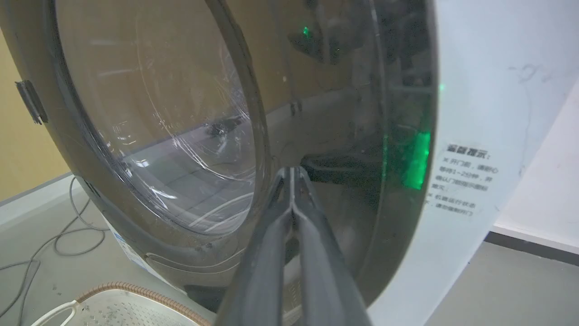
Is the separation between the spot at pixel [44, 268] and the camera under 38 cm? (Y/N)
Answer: N
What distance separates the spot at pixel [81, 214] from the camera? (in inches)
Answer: 29.8 in
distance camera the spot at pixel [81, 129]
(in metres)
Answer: 0.303 m
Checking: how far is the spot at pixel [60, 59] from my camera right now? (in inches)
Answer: 10.1 in
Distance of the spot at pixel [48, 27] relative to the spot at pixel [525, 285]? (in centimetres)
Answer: 104.8 cm
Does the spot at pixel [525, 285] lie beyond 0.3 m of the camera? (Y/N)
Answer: Y
